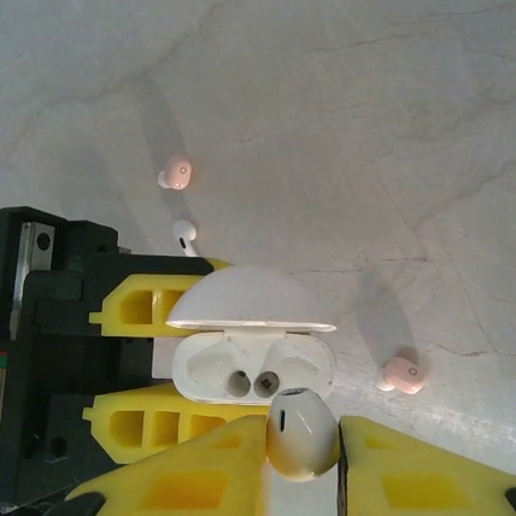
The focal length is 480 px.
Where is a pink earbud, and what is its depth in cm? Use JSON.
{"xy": [402, 375], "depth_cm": 24.8}
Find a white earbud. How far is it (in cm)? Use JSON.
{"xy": [303, 429], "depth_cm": 8.2}
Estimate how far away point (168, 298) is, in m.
0.15
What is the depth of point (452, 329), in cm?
24.4
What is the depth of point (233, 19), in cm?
27.4
